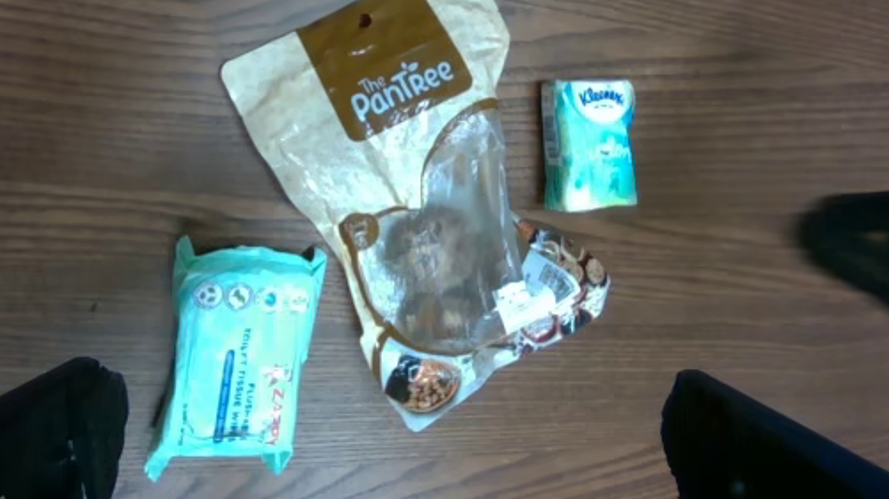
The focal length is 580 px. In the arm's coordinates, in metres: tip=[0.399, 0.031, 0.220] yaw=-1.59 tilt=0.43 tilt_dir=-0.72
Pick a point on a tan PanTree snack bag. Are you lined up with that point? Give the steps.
Tan PanTree snack bag: pixel (364, 96)
Going straight down, the gripper lands at: (268, 198)
Offset right in the picture ≈ 0.045 m
Offset up in the picture ≈ 0.054 m
Picture right, in the arm's axes = (cos(yaw), sin(yaw)) = (cos(-1.59), sin(-1.59)) = (-0.019, -1.000)
Picture up, in the arm's axes = (-sin(yaw), cos(yaw)) = (1.000, -0.019)
Move = offset right × picture right + offset up × picture up = 0.045 × (-0.019, -1.000) + 0.054 × (1.000, -0.019) = (0.053, -0.046) m
Goal = tip + move = (0.399, 0.031) + (0.053, -0.046) = (0.452, -0.015) m
Distance to move = √(0.053² + (-0.046)²) = 0.070 m
Lined up (within 0.02 m)? 0.070 ≥ 0.02, so no
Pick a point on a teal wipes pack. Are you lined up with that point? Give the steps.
Teal wipes pack: pixel (247, 288)
Going straight down, the gripper lands at: (268, 198)
Offset right in the picture ≈ -0.013 m
Offset up in the picture ≈ -0.043 m
Picture right, in the arm's axes = (cos(yaw), sin(yaw)) = (cos(-1.59), sin(-1.59)) = (-0.019, -1.000)
Picture up, in the arm's axes = (-sin(yaw), cos(yaw)) = (1.000, -0.019)
Move = offset right × picture right + offset up × picture up = -0.013 × (-0.019, -1.000) + (-0.043) × (1.000, -0.019) = (-0.043, 0.014) m
Goal = tip + move = (0.399, 0.031) + (-0.043, 0.014) = (0.356, 0.045) m
Distance to move = √((-0.043)² + 0.014²) = 0.045 m
Lined up (within 0.02 m)? 0.045 ≥ 0.02, so no
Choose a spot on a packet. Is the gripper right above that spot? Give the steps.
Packet: pixel (586, 107)
Going straight down, the gripper lands at: (268, 198)
Offset right in the picture ≈ 0.173 m
Offset up in the picture ≈ 0.051 m
Picture right, in the arm's axes = (cos(yaw), sin(yaw)) = (cos(-1.59), sin(-1.59)) = (-0.019, -1.000)
Picture up, in the arm's axes = (-sin(yaw), cos(yaw)) = (1.000, -0.019)
Move = offset right × picture right + offset up × picture up = 0.173 × (-0.019, -1.000) + 0.051 × (1.000, -0.019) = (0.048, -0.174) m
Goal = tip + move = (0.399, 0.031) + (0.048, -0.174) = (0.447, -0.143) m
Distance to move = √(0.048² + (-0.174)²) = 0.180 m
Lined up (within 0.02 m)? 0.180 ≥ 0.02, so no
